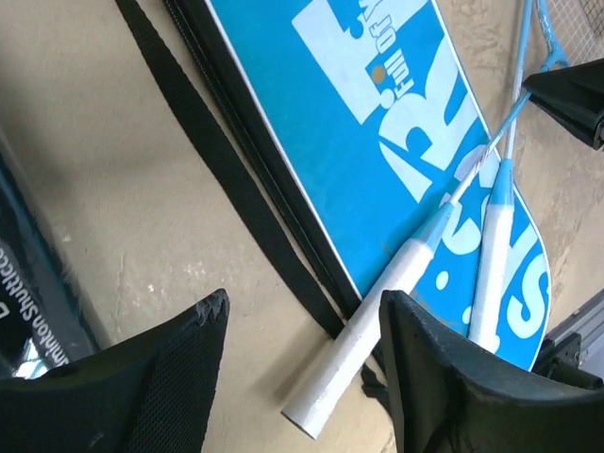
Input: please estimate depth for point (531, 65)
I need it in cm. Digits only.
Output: 40.1
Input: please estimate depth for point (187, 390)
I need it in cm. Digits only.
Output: 11.7
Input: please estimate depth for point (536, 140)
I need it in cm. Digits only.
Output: 43.4
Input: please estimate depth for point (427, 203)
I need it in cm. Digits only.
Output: 33.4
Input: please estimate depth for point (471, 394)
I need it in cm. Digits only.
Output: 7.3
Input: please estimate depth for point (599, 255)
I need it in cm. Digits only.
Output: 61.0
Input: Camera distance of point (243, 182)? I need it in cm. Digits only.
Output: 24.5
